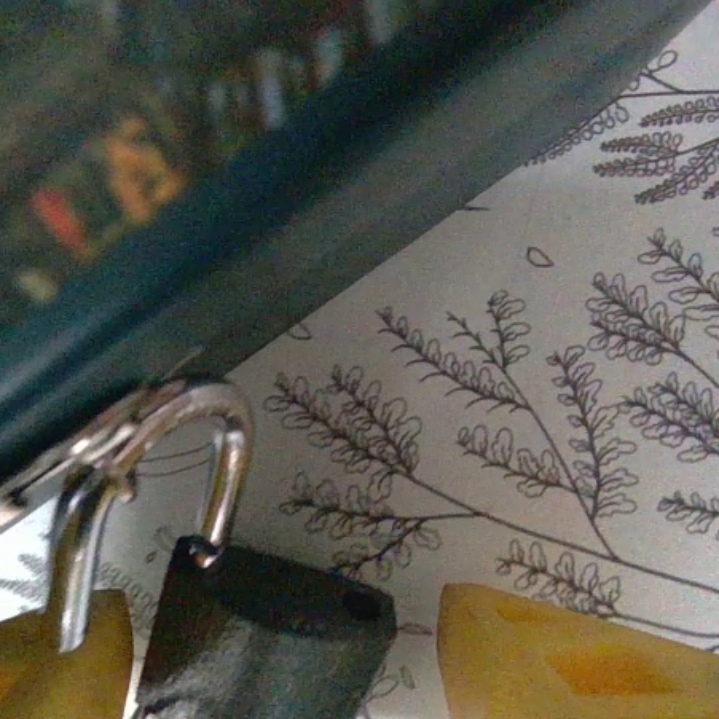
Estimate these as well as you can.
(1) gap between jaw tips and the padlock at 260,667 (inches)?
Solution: 0.5 in.
